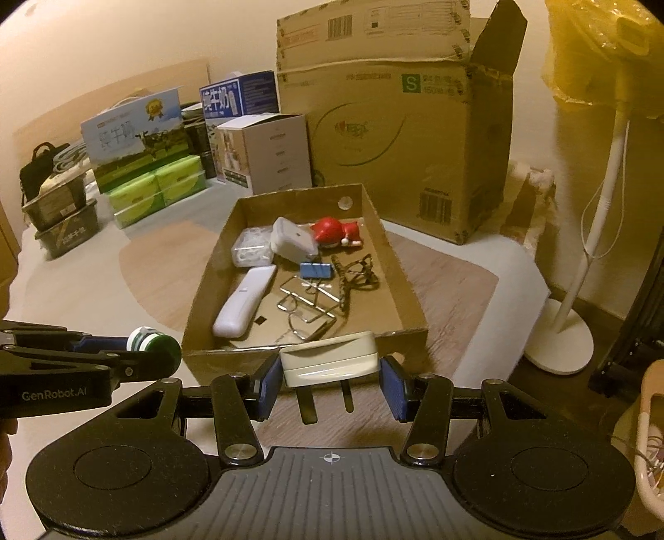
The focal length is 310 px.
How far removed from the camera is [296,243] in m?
0.401

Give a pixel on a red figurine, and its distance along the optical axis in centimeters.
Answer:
(336,231), 43.3 centimeters

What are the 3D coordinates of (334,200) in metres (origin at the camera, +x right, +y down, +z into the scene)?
(0.005, -0.146, 0.508)

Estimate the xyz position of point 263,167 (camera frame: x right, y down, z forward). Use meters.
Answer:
(-0.120, -0.210, 0.510)

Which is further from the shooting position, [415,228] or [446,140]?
[415,228]

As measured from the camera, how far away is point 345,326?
33.6 centimetres

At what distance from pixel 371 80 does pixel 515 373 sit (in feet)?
2.743

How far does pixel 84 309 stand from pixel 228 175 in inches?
14.75

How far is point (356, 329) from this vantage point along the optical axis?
1.083ft

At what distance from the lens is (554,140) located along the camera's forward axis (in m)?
0.672

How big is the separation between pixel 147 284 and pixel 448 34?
56.4 cm

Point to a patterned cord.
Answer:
(356,270)

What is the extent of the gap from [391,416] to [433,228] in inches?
12.35

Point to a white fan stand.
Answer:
(572, 294)

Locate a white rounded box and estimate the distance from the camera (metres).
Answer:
(292,243), 0.398 metres

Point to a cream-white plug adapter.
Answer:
(330, 360)

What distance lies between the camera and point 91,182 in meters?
0.637

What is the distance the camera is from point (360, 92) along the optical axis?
1.341 feet

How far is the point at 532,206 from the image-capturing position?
0.527 metres

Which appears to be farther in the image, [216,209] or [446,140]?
[216,209]

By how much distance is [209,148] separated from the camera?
2.548 ft

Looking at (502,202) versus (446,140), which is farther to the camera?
(502,202)

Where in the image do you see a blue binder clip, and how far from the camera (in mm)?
(317, 270), 396 mm
